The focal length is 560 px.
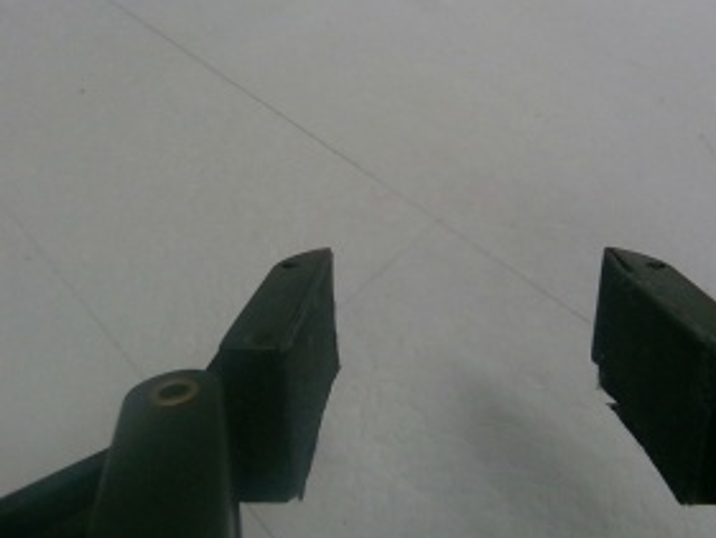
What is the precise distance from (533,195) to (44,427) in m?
0.155

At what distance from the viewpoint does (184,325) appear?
167mm

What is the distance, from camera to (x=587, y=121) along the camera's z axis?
192mm

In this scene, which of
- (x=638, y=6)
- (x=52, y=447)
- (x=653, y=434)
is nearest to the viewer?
(x=653, y=434)

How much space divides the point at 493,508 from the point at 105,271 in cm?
13.4

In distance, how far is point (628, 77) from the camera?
7.98 inches

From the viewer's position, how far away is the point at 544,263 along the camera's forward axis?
16.1 centimetres

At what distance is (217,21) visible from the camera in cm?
25.8

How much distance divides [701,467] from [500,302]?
8.8cm

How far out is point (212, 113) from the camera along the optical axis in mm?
220

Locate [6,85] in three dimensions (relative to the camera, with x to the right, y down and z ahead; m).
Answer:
(-0.147, -0.077, 0.247)

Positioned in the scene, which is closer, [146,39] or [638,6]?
[638,6]

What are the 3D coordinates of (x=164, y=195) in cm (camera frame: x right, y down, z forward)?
(-6.6, -2.6, 19.8)

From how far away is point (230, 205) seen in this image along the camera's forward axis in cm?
19.1

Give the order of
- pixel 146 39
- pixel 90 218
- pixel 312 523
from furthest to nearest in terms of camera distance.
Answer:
pixel 146 39 → pixel 90 218 → pixel 312 523

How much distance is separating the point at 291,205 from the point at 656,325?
13.1 centimetres

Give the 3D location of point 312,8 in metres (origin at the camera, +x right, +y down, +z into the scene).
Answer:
(-0.020, -0.119, 0.255)

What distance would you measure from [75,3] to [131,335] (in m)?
0.200

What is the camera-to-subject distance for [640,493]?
4.82 inches

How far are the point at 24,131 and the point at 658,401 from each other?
24.0cm

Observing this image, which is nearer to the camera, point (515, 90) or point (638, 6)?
point (515, 90)

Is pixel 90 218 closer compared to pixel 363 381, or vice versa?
pixel 363 381

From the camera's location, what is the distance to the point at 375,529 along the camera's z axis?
12.8 cm
